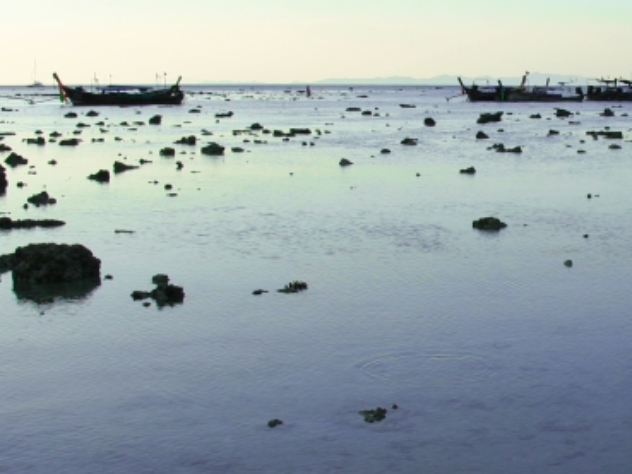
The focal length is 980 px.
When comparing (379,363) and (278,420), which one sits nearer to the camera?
(278,420)

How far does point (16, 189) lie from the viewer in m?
35.1

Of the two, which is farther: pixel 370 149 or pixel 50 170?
pixel 370 149

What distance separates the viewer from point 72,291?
18208 mm

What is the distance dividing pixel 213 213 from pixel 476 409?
1784cm

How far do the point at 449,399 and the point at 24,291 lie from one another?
370 inches

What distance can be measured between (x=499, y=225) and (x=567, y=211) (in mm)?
4324

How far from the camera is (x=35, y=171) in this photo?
135 ft

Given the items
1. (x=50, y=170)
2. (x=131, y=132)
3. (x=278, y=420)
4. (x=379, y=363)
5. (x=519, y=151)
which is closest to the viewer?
(x=278, y=420)

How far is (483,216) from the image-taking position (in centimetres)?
2758

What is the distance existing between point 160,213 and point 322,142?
109 feet

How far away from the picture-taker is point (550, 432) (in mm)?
10957

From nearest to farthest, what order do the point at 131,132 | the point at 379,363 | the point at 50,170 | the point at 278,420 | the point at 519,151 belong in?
the point at 278,420, the point at 379,363, the point at 50,170, the point at 519,151, the point at 131,132

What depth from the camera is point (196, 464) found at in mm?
10206

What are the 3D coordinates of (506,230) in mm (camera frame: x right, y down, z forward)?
(4873, -177, 25071)

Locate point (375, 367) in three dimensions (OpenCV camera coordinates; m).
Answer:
(0.81, 1.76, 13.35)

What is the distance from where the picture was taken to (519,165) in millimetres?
44218

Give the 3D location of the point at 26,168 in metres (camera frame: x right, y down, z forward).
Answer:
(-12.44, -2.96, 42.57)

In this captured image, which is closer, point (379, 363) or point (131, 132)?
point (379, 363)

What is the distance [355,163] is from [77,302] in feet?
95.0

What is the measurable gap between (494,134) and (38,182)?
41705mm

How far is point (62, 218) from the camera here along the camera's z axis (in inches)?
1088

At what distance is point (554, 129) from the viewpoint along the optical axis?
74.7 m
